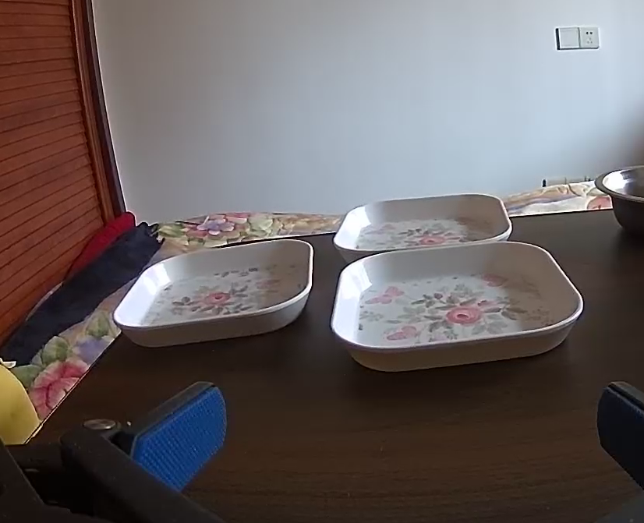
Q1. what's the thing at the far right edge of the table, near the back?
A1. It's a shiny metal bowl, partly out of frame.

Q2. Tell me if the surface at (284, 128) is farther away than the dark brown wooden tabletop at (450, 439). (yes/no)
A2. yes

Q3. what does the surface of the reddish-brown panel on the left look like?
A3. It has horizontal slats, like a louvered door.

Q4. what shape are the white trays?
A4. They're rectangular with rounded corners.

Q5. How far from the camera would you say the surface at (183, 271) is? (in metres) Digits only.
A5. 0.51

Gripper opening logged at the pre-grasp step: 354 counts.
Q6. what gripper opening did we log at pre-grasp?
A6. 354 counts

